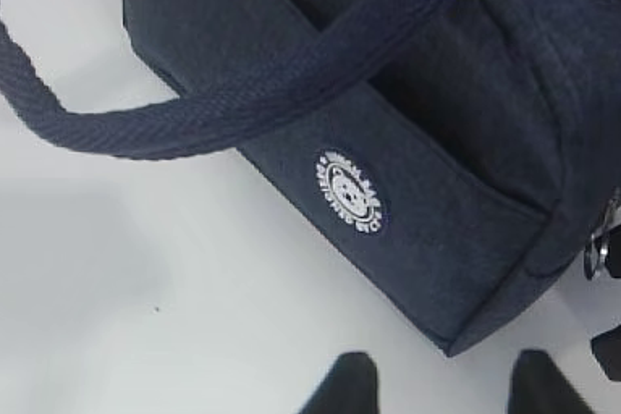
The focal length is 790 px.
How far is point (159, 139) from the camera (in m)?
0.184
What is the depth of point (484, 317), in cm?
29.7
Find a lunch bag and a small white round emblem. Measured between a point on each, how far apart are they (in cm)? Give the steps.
Lunch bag: at (447, 34), depth ≈ 19.9 cm
Small white round emblem: at (350, 191), depth ≈ 29.3 cm
Gap across the image ≈ 5.1 cm
Depth gap = 29.3 - 19.9 = 9.4 cm
Straight-line distance = √(gap across the image² + depth gap²) = √(5.1² + 9.4²) = 10.7 cm
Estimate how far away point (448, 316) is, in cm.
31.0
